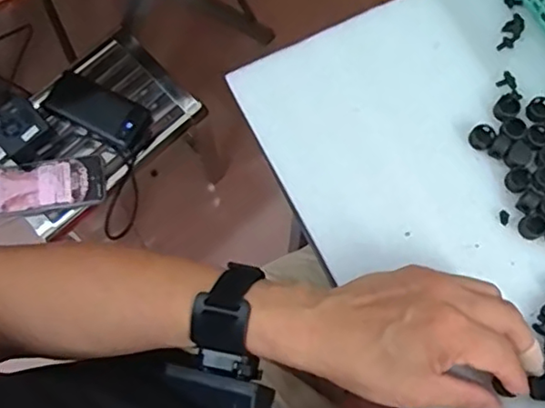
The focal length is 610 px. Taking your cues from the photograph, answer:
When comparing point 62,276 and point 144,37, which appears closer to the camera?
point 62,276

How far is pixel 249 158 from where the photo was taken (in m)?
1.251

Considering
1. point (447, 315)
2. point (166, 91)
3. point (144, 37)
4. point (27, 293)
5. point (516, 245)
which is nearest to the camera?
point (447, 315)

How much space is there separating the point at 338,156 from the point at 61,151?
619 millimetres

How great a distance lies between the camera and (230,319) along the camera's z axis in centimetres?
37.0

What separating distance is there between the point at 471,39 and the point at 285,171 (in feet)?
0.574

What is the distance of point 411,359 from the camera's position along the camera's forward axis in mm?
341

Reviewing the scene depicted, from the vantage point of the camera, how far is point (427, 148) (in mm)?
442

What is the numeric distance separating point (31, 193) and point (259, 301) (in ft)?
2.097

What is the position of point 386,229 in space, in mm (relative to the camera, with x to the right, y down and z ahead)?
(80, 18, 426)

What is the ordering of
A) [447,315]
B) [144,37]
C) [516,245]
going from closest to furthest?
1. [447,315]
2. [516,245]
3. [144,37]

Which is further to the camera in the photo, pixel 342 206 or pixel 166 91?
pixel 166 91

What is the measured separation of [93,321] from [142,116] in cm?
58.8

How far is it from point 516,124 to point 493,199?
58mm

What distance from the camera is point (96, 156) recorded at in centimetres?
93.1

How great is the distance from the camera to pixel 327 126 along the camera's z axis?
0.445 meters

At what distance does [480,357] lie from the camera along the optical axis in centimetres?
33.8

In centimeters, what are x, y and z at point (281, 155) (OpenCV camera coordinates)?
(0.7, -3.5, 44.0)

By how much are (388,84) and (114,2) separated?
1.109 m

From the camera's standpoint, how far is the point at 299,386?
21.45 inches

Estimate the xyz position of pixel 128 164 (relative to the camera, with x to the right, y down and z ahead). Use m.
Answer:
(-0.222, -0.061, 0.933)

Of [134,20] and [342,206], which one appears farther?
[134,20]

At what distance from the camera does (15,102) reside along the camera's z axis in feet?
2.996
